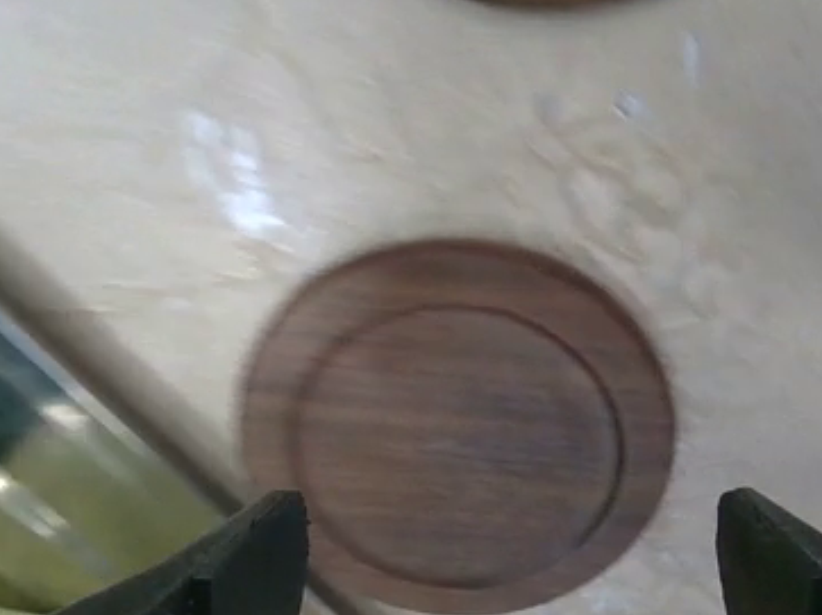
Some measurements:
width of the dark brown coaster near <464, 407> - 0.091m
